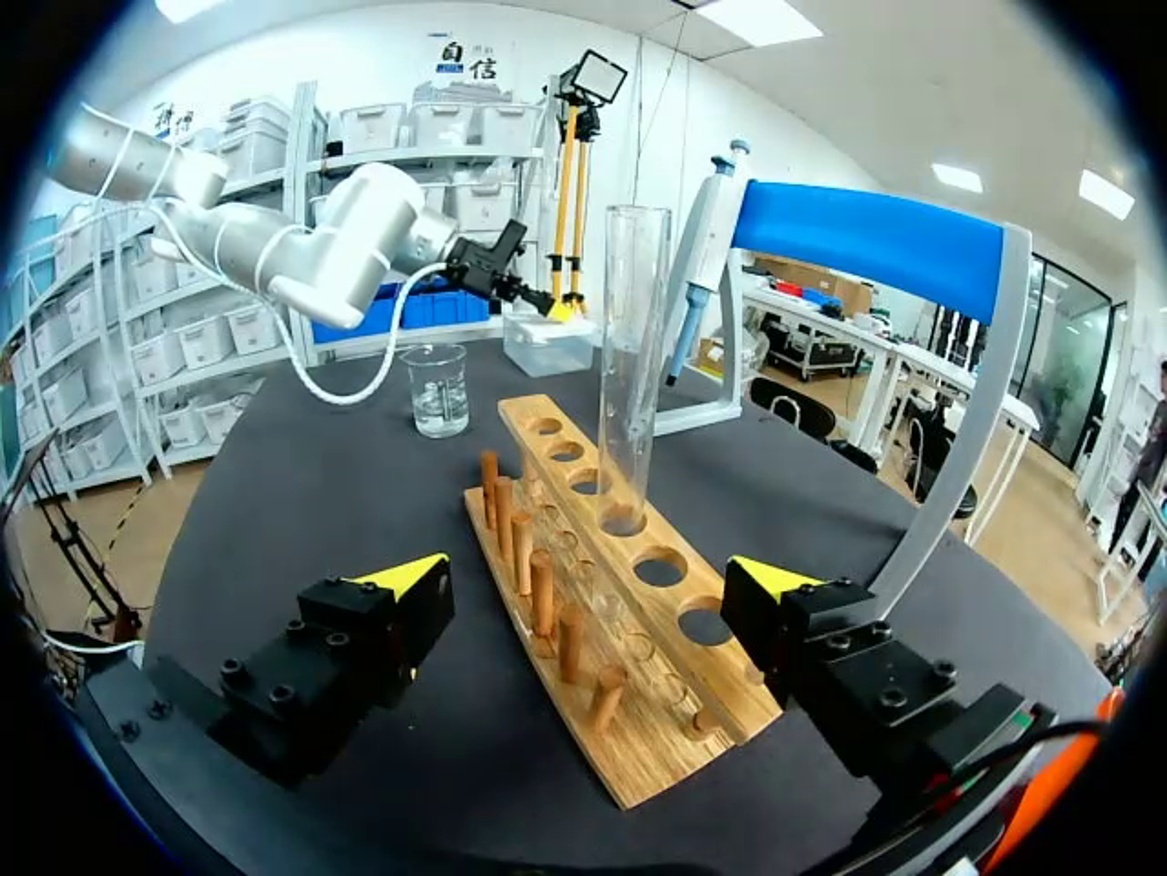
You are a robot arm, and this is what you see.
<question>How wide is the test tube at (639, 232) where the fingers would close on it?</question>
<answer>roughly 0.019 m</answer>
